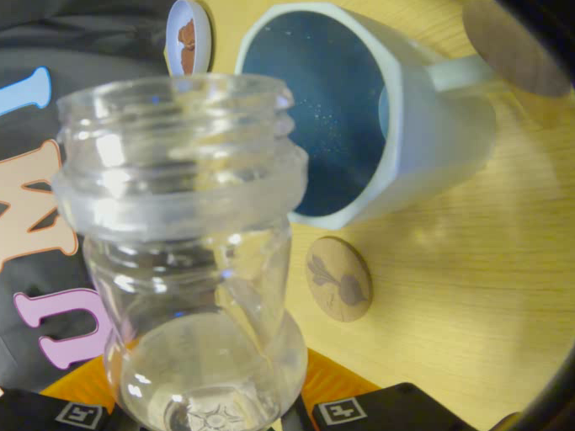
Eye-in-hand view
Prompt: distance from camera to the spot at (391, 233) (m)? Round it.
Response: around 0.19 metres

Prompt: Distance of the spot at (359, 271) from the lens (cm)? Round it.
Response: around 22 centimetres

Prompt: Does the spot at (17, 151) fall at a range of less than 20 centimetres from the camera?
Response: no

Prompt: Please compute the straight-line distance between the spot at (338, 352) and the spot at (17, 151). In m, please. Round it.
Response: around 0.87 metres

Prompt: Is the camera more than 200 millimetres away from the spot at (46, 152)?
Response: yes

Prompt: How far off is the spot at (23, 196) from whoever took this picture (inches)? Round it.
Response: around 18 inches

